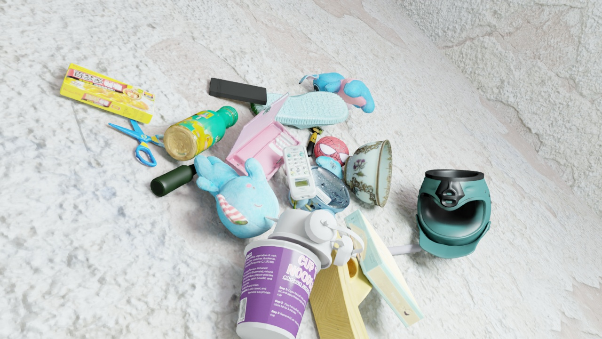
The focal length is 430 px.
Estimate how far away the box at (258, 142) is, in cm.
90.0
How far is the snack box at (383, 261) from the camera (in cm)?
79.9
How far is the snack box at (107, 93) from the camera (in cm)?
77.4
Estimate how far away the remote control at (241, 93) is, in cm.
100.9
